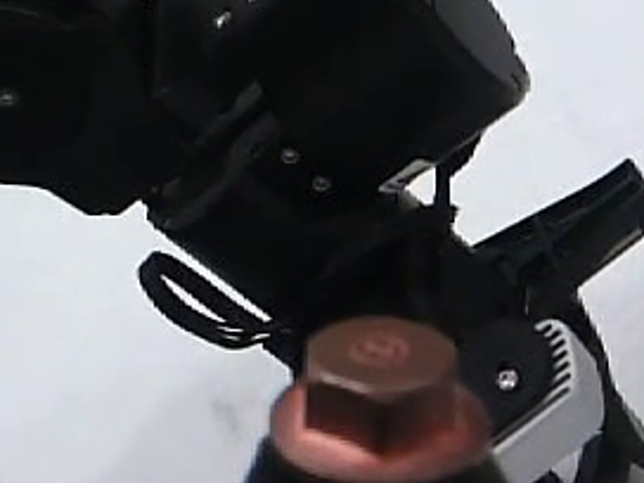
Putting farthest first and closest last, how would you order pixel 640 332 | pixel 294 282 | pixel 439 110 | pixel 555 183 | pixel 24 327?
pixel 24 327 > pixel 555 183 > pixel 640 332 > pixel 294 282 > pixel 439 110

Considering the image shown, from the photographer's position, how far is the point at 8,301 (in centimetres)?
62.9

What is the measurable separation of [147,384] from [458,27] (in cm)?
32.1

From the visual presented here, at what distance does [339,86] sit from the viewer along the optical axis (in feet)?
0.887

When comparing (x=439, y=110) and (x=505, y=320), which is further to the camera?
(x=505, y=320)

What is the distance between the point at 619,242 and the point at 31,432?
0.323 metres

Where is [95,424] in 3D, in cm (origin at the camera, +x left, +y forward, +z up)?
(10.3, 54.0, -8.4)

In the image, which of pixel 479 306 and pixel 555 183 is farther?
pixel 555 183

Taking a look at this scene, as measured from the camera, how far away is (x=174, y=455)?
50.8cm

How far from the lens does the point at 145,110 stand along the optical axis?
29.0 cm

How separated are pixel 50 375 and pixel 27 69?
320 millimetres

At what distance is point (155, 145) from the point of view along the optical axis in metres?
0.298

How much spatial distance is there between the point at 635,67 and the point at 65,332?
310 mm

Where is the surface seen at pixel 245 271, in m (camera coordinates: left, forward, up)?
(0.021, 0.312, -0.008)

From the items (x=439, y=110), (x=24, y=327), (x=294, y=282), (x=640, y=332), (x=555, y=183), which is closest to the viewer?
(x=439, y=110)

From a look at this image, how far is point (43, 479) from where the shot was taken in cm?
53.2

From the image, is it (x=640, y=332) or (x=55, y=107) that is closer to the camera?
(x=55, y=107)

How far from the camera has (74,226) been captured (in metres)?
0.648

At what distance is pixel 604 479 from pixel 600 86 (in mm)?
217

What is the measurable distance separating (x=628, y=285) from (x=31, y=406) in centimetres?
28.9

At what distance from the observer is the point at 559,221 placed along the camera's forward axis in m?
0.350

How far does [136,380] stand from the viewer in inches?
21.58

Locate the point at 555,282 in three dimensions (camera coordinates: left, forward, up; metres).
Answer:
(-0.069, 0.340, -0.012)
